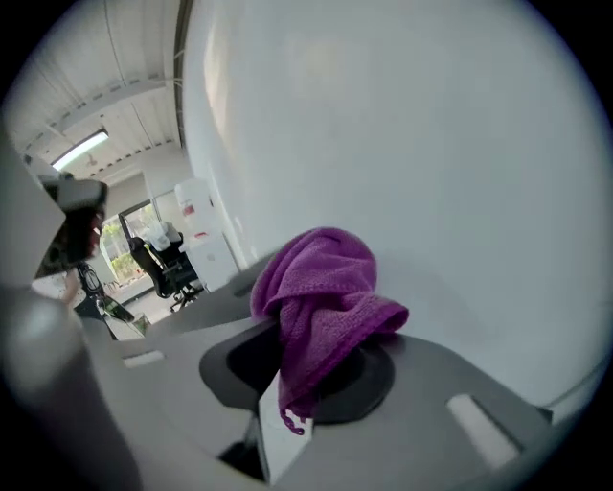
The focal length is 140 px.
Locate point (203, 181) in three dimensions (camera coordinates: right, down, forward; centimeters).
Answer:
(-83.7, -49.9, 97.5)

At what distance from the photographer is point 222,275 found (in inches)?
43.89

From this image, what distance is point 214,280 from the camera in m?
1.08

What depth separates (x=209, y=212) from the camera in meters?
1.05

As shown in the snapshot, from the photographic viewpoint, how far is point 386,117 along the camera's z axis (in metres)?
0.08

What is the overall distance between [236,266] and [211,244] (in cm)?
28.2

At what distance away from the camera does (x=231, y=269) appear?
45.19 inches

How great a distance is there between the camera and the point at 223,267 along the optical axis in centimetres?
110.5

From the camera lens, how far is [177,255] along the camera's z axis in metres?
1.66

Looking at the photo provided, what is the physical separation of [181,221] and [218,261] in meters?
2.45

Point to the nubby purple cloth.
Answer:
(321, 288)

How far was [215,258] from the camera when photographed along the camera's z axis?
3.467 ft

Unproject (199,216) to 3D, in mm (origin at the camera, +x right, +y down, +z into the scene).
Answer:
(-854, -216, 990)
